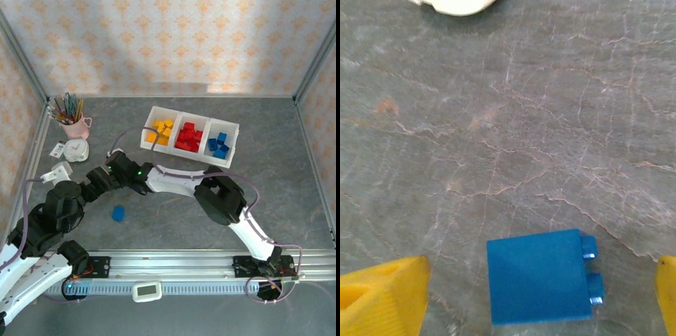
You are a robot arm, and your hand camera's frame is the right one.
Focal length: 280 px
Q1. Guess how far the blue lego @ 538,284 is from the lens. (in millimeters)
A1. It's about 103mm away.

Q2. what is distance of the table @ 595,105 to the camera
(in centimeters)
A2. 15.1cm from the camera.

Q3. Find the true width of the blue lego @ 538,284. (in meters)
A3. 0.043m, roughly.

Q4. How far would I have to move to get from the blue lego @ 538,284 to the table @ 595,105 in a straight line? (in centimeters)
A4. It comes to 9.7cm.

